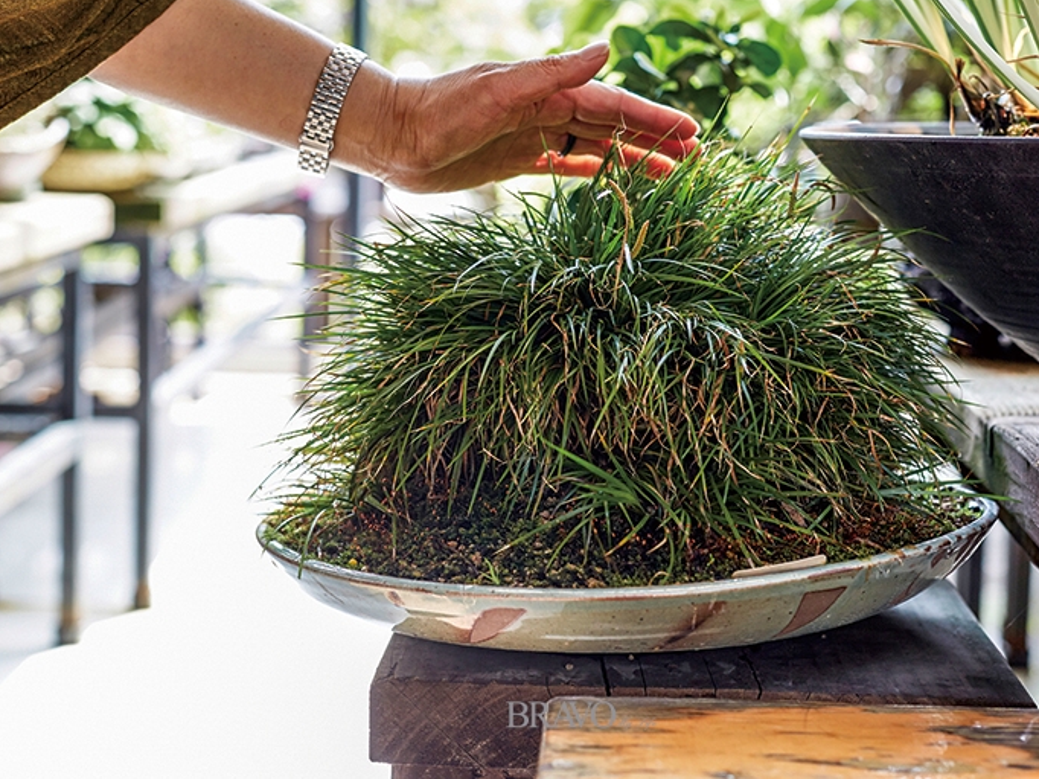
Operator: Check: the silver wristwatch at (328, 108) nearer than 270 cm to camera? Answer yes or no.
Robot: yes
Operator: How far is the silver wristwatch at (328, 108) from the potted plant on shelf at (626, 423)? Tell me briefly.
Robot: 40 cm
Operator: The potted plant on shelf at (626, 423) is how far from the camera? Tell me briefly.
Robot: About 93 cm.
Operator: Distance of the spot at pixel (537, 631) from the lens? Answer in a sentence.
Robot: It's about 91 cm away.
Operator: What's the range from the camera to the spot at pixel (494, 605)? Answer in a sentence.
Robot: It's about 91 cm away.
